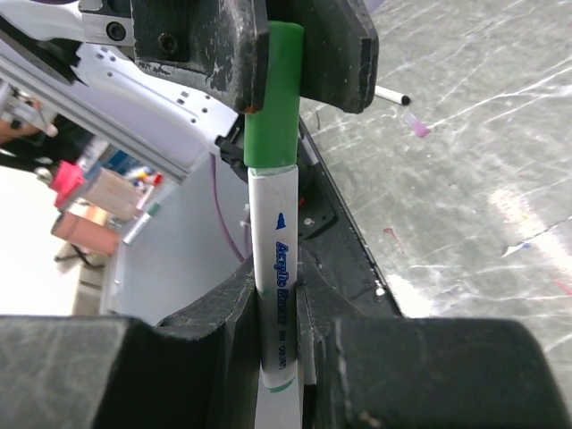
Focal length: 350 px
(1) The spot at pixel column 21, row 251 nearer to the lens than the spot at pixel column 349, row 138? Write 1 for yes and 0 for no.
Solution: 0
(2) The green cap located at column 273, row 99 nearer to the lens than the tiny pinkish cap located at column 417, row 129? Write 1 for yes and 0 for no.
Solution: 1
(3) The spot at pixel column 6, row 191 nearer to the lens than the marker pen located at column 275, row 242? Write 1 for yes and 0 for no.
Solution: 0
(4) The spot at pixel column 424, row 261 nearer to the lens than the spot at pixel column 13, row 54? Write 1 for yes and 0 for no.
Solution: 1
